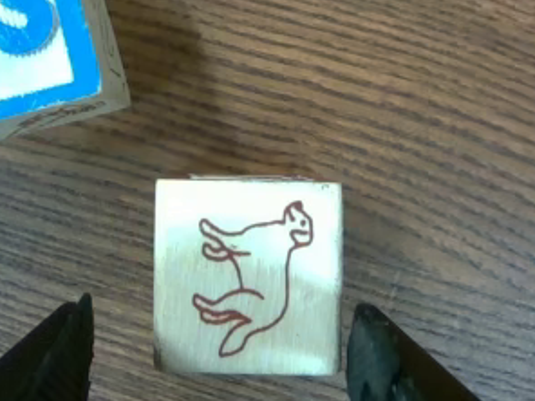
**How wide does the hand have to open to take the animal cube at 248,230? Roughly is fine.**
roughly 1 in

